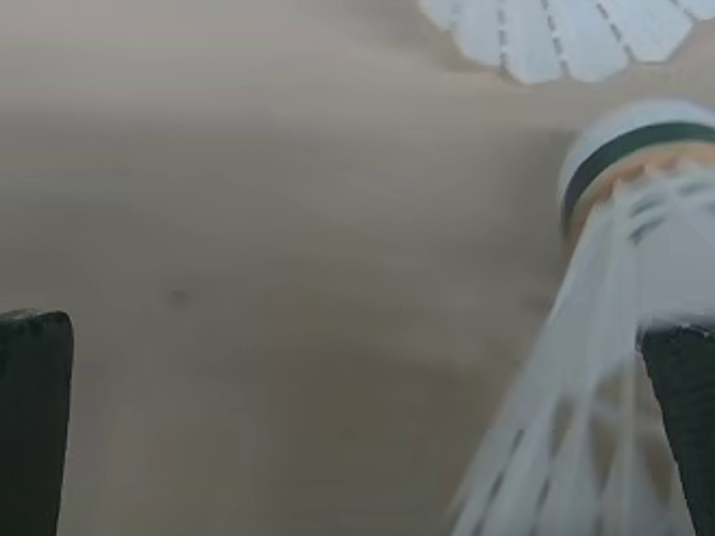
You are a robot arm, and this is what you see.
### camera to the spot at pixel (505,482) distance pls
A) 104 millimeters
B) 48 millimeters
A) 104 millimeters

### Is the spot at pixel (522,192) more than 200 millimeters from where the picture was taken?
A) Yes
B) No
B) No

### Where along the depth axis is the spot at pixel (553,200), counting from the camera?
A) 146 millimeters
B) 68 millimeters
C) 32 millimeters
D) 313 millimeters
A) 146 millimeters

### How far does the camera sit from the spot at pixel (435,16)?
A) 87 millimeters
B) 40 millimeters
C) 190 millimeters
C) 190 millimeters

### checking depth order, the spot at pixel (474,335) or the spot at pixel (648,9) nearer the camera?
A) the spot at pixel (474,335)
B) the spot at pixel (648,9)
A) the spot at pixel (474,335)

